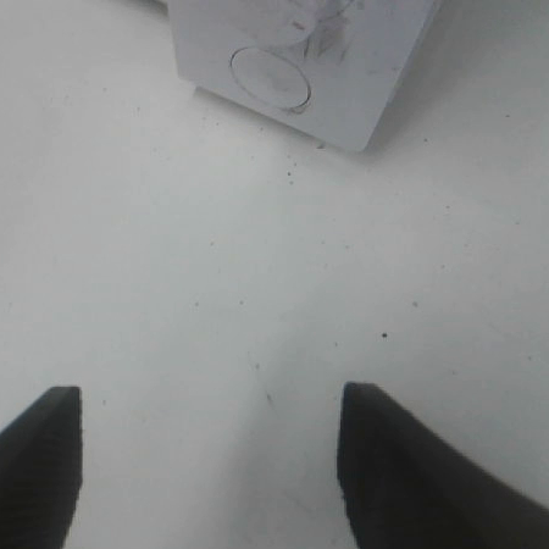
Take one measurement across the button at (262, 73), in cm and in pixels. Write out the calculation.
Physical span ≈ 3.4 cm
Edges: (232, 56), (306, 100)
Apparent span = √((306 − 232)² + (100 − 56)²) = 86 px
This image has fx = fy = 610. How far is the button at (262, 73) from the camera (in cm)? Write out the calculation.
Distance = focal length × physical span / apparent span = 610 × 3.4 / 86 = 24.1 cm
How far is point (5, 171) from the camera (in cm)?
28.4
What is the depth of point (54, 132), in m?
0.289
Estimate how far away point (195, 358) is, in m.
0.258
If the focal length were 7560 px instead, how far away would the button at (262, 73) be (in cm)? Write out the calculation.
Distance = focal length × physical span / apparent span = 7560 × 3.4 / 86 = 298.9 cm
